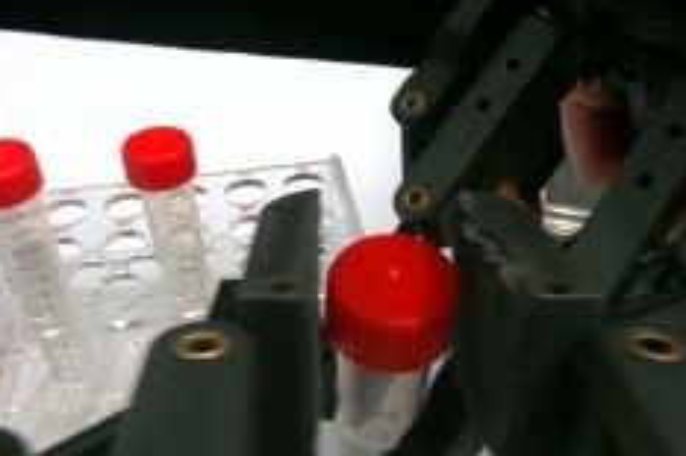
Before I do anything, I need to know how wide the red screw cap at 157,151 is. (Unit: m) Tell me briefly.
The red screw cap at 157,151 is approximately 0.019m in width.
